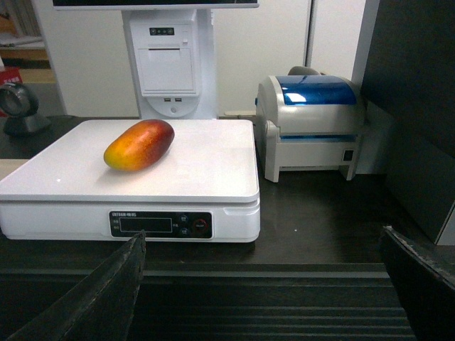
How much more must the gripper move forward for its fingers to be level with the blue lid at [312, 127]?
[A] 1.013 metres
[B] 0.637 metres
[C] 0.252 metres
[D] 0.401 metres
[D]
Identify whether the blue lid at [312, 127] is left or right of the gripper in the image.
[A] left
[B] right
[B]
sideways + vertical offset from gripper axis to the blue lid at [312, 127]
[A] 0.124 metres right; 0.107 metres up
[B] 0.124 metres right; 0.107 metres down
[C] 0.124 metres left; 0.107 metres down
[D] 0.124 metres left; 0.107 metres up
[B]
